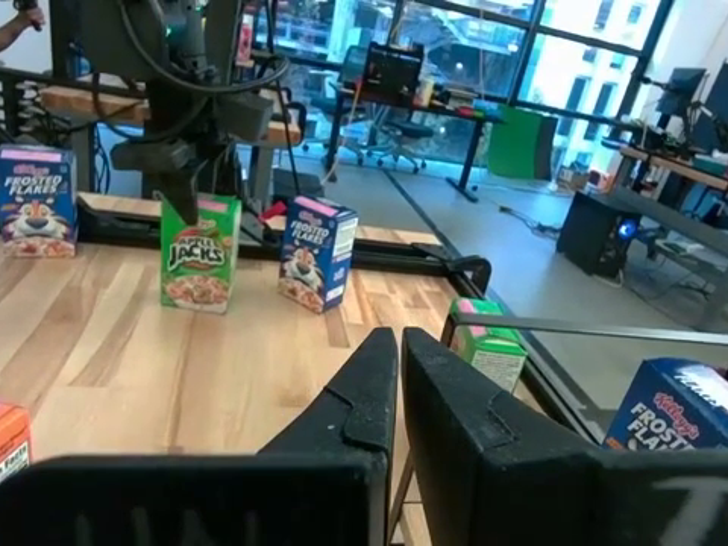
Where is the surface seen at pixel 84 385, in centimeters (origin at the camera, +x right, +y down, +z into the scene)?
(-22.9, 9.2, 40.2)

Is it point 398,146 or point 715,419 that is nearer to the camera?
point 715,419

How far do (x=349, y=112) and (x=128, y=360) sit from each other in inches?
173.39

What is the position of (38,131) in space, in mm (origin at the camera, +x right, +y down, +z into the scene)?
(-1022, -446, 1534)

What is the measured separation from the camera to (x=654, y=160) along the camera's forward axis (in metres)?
3.407

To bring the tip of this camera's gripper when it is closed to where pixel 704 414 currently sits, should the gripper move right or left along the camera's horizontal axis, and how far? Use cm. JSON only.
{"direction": "right", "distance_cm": 15.8}

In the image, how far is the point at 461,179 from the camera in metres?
5.092

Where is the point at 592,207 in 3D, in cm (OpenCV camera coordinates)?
(164.5, -47.7, 358.6)

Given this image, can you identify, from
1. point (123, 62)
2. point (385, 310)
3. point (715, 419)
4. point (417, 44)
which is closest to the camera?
point (715, 419)

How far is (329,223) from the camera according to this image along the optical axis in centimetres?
54.4

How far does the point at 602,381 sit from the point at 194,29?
7.669 feet

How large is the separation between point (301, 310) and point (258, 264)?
121 mm

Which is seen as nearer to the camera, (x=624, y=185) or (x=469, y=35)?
(x=624, y=185)

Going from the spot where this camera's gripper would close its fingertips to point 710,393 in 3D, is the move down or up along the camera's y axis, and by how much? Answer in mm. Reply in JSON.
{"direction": "down", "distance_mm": 43}

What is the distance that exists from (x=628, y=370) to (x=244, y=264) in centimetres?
231.4

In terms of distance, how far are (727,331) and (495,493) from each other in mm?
3627

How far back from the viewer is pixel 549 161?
5035mm

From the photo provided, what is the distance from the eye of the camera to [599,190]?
413.6 centimetres

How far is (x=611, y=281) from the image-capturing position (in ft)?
11.554

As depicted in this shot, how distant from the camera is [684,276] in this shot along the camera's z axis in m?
3.679

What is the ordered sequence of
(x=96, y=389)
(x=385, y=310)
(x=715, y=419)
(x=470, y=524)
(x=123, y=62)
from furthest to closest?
(x=385, y=310) → (x=96, y=389) → (x=123, y=62) → (x=715, y=419) → (x=470, y=524)

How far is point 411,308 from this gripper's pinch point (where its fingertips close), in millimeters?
541

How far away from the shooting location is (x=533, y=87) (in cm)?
468.5

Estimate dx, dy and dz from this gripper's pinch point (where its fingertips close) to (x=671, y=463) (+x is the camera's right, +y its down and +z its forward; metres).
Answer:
(0.013, -0.004, -0.073)

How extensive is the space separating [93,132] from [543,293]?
8.385 feet

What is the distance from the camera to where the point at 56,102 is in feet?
4.821

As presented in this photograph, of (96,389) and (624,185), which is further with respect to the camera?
(624,185)
